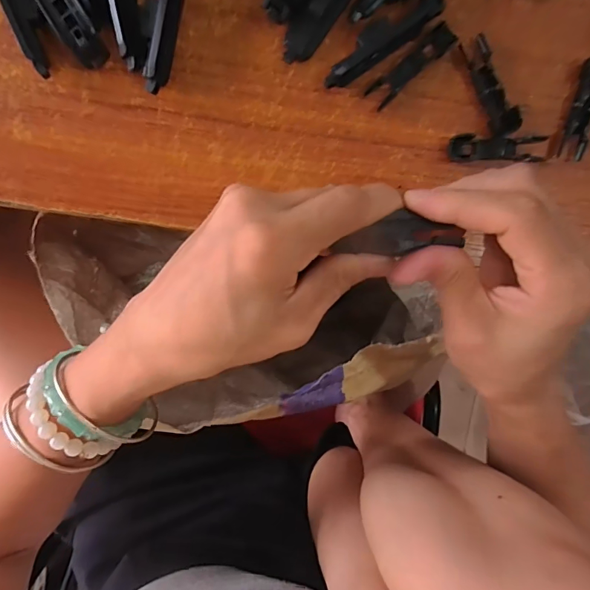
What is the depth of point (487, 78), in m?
0.23
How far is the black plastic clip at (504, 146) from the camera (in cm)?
24.1
